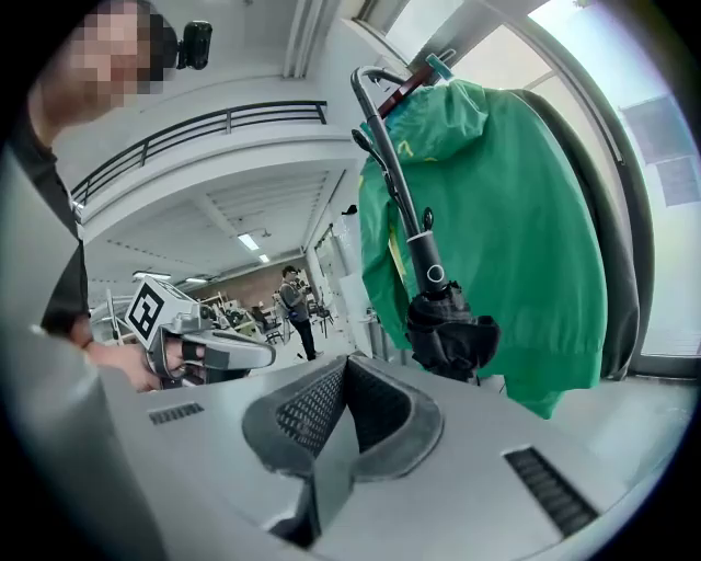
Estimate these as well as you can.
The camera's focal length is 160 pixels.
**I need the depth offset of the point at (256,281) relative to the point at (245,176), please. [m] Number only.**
3.1

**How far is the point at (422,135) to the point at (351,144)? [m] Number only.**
2.1

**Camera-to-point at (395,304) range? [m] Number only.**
0.5

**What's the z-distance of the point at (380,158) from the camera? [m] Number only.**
0.2

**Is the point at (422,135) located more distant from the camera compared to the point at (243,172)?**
no

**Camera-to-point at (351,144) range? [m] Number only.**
1.8

